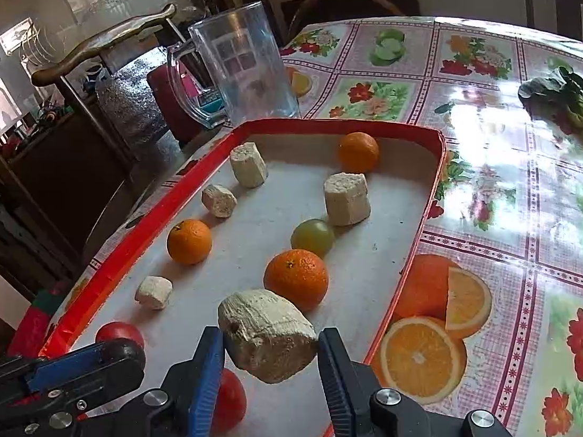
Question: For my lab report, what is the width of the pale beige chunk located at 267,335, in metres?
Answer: 0.031

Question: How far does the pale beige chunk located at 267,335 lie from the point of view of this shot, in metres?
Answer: 0.111

